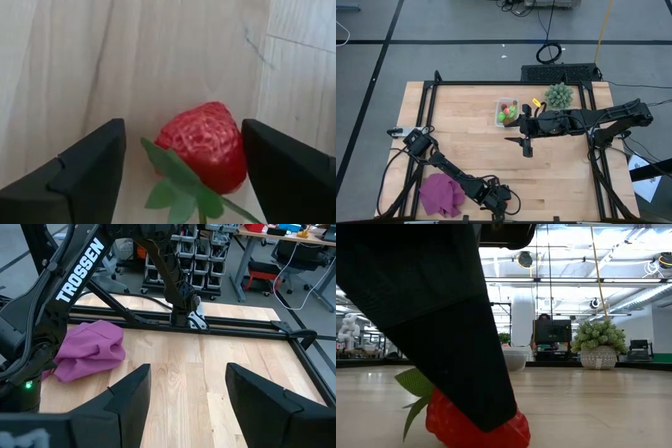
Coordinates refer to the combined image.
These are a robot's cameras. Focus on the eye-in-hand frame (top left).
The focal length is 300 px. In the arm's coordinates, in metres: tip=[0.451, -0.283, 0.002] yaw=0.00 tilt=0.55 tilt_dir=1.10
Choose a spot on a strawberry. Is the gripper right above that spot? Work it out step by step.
Strawberry: at (205, 147)
Going straight down, the gripper lands at: (184, 135)
Error right in the picture: about 0.001 m
Error up in the picture: about -0.004 m
Picture right, in the arm's axes = (cos(yaw), sin(yaw)) = (cos(0.00), sin(0.00)) = (1.000, 0.000)
Picture up, in the arm's axes = (-sin(yaw), cos(yaw)) = (0.000, 1.000)
Move = error right * picture right + error up * picture up = 0.001 * (1.000, 0.000) + (-0.004) * (0.000, 1.000) = (0.001, -0.004) m
Goal = tip + move = (0.451, -0.283) + (0.001, -0.004) = (0.452, -0.287) m
Length of the move = sqrt(0.001^2 + (-0.004)^2) = 0.004 m
Lined up (within 0.02 m)? 0.004 < 0.02, so yes
